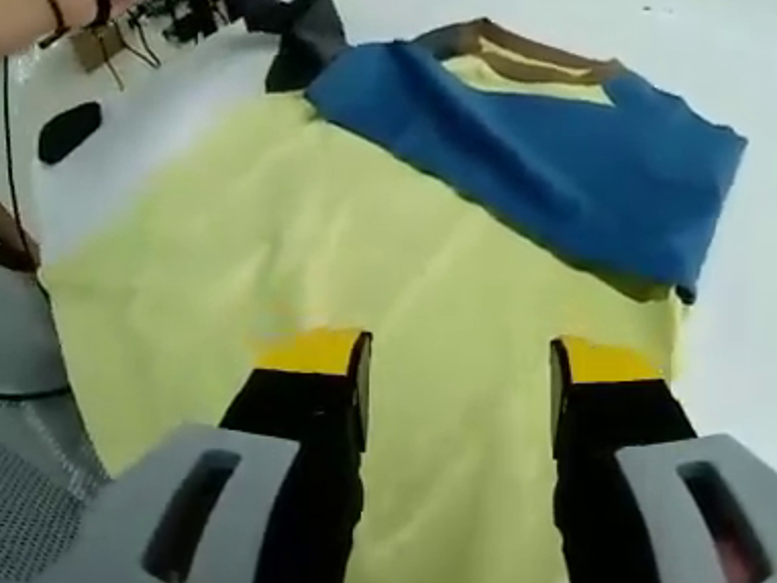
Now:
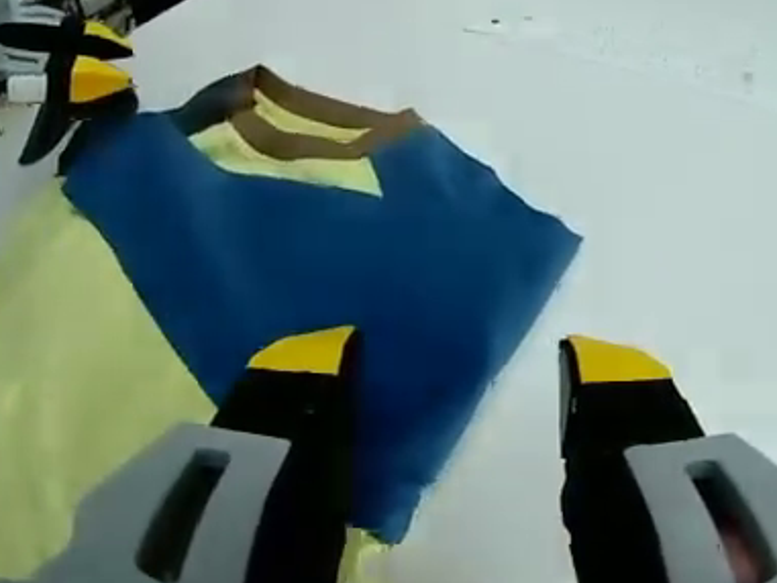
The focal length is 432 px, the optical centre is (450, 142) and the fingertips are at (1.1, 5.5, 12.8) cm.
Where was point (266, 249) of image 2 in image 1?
[545, 138]
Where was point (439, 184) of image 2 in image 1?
[654, 105]
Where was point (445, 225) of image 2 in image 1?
[665, 128]
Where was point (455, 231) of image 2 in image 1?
[673, 131]
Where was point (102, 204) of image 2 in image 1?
[360, 110]
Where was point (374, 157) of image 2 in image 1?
[604, 85]
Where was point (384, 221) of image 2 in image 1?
[623, 125]
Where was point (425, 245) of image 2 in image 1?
[657, 138]
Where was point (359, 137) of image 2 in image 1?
[586, 72]
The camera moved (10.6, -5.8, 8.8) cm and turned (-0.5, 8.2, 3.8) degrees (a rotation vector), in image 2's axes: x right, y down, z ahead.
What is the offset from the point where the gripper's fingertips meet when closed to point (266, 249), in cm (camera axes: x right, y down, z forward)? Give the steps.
Match in image 1: (545, 138)
Lens distortion: too large to triangulate
Depth by eye ≈ 18.3 cm
Right of the camera ≈ -8.6 cm
Down from the camera ≈ 5.0 cm
Offset = (right, down, depth) − fingertips = (-8.6, 5.0, 18.3) − (1.1, 5.5, 12.8) = (-9.7, -0.5, 5.5) cm
Between the fingers? no
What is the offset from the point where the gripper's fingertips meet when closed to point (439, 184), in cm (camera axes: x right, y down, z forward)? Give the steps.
Match in image 1: (654, 105)
Lens distortion: too large to triangulate
Depth by eye ≈ 21.2 cm
Right of the camera = (x − centre x) × depth ÷ focal length = (439 − 450) × 21.2 ÷ 432 = -0.5 cm
Down from the camera = (y − centre y) × depth ÷ focal length = (184 − 142) × 21.2 ÷ 432 = 2.1 cm
Offset = (right, down, depth) − fingertips = (-0.5, 2.1, 21.2) − (1.1, 5.5, 12.8) = (-1.6, -3.4, 8.4) cm
Between the fingers? no
